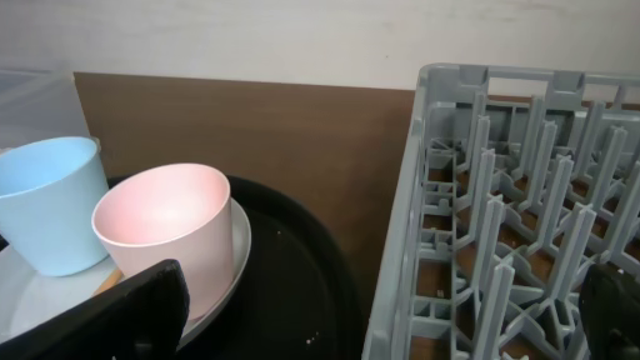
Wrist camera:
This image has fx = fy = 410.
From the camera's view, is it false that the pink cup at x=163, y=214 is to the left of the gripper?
No.

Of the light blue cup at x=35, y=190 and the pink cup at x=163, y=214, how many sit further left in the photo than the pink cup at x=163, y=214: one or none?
One.

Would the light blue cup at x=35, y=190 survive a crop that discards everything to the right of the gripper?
Yes.

